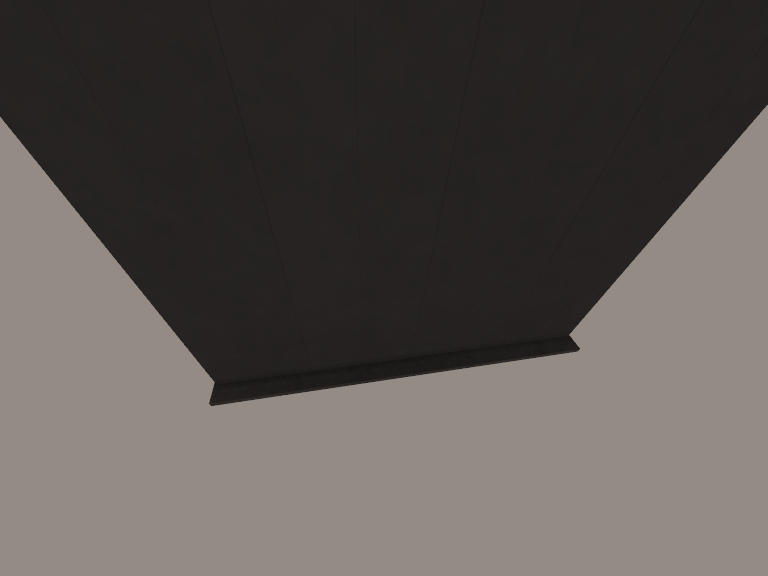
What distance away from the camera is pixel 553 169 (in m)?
1.563

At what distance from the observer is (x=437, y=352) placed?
2763 mm

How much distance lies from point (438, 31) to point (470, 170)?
0.604m

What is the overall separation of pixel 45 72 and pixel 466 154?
64.97 inches

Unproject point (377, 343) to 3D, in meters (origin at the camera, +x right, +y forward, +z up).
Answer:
(-0.058, 2.462, -0.494)

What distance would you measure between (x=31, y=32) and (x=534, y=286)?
287.2cm

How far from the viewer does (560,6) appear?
107.3 centimetres

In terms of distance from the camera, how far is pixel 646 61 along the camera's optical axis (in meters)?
1.262

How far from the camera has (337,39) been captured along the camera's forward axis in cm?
102.4

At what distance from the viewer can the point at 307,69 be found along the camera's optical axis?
106.9 centimetres

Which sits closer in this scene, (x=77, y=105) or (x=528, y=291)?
(x=77, y=105)

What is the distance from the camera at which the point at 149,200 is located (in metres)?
1.296

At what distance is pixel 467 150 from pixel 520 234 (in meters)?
0.756

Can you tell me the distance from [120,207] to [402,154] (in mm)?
1353

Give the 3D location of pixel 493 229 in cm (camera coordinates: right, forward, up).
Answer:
(70.8, 178.9, 37.8)

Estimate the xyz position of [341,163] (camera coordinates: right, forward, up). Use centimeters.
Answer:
(-20.5, 133.4, 60.0)

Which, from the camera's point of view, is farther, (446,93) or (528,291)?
(528,291)

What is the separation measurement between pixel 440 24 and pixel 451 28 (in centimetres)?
4.7

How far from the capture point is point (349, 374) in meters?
2.583

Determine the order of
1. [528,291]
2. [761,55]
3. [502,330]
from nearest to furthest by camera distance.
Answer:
[761,55] < [528,291] < [502,330]

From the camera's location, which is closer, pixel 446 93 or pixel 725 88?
pixel 446 93

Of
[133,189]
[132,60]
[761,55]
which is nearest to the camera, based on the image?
[132,60]

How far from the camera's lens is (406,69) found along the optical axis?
1.124 metres
